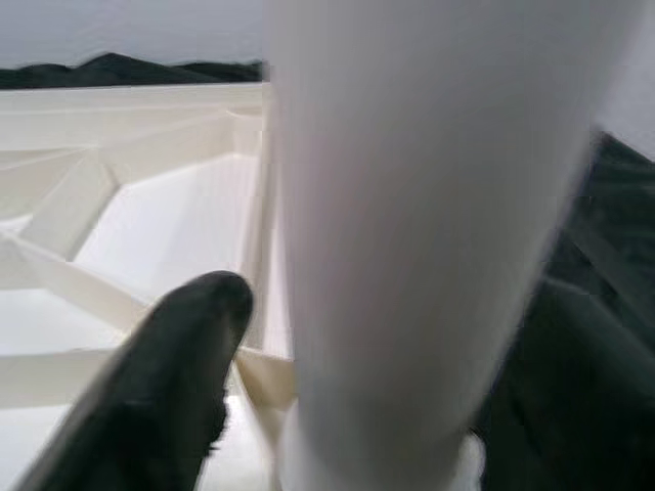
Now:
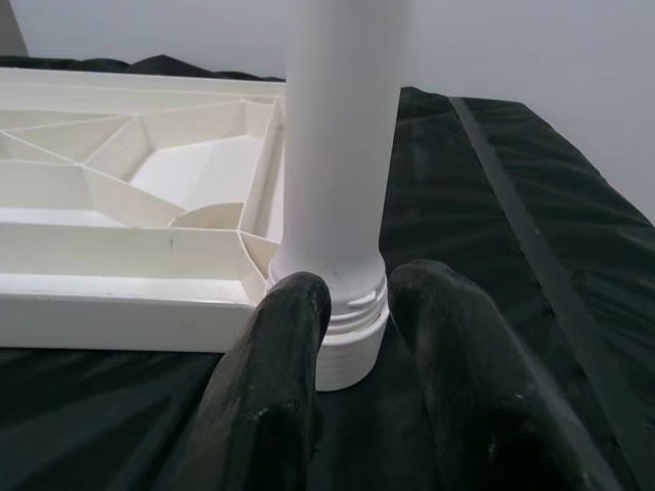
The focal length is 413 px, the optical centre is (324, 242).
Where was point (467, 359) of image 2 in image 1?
on the gripper
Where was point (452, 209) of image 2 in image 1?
hidden
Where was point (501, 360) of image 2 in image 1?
on the gripper
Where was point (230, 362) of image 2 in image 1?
on the gripper
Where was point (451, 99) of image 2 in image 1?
hidden
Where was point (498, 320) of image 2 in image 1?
on the gripper
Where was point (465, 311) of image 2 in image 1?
on the gripper
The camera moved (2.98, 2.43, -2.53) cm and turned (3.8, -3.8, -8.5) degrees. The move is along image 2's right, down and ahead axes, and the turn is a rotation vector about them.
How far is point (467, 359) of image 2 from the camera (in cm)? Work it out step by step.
In image 1: it moves with the camera, so can't triangulate
Estimated depth ≈ 6.2 cm
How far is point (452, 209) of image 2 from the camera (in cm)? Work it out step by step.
In image 1: hidden, so can't triangulate
Estimated depth ≈ 28.9 cm
